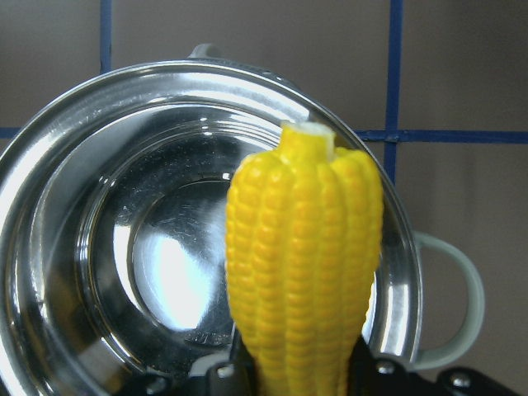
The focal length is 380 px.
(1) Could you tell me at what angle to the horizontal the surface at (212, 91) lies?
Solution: 28 degrees
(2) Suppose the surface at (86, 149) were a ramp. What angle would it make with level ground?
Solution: 73 degrees
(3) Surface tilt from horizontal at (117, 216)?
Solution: 45 degrees
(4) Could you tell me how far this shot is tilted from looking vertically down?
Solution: 4 degrees
